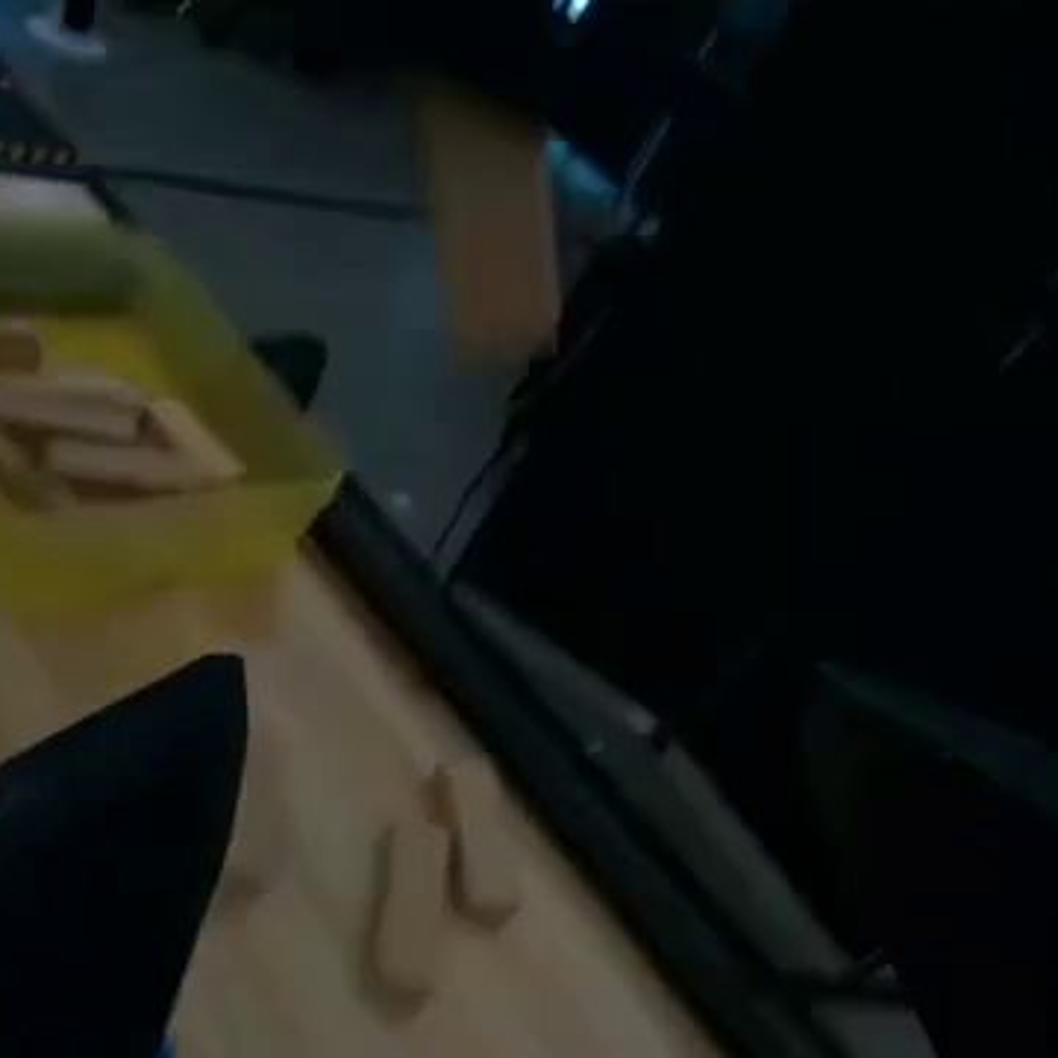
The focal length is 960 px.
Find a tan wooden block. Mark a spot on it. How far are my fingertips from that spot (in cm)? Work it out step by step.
Where the fingertips would meet: pixel (536, 696), depth ≈ 10.9 cm
Tan wooden block: pixel (465, 789), depth ≈ 45.2 cm
Ahead = object depth - fingertip depth = 45.2 - 10.9 = 34.3 cm
Right of the fingertips ≈ 0.0 cm
Down from the fingertips ≈ 10.2 cm
Straight-line distance = √(ahead² + right² + down²) = √(34.3² + 0.0² + 10.2²) = 35.8 cm
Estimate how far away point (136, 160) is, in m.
2.894
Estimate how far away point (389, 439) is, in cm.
245.9
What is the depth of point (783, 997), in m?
1.588
